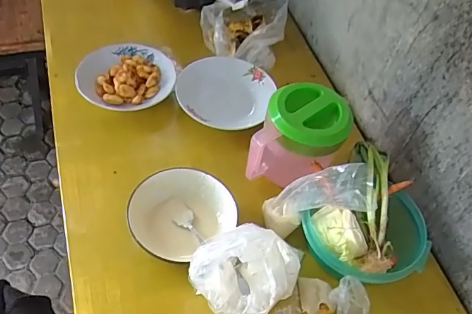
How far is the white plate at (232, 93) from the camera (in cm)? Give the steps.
Edge pixels: (174, 89), (276, 89)
Real size ≈ 20.9 cm
Apparent size = 276 − 174 = 102 px
Focal length ≈ 430 px
Distance from the camera = focal length × real size / apparent size = 430 × 20.9 / 102 = 88.1 cm
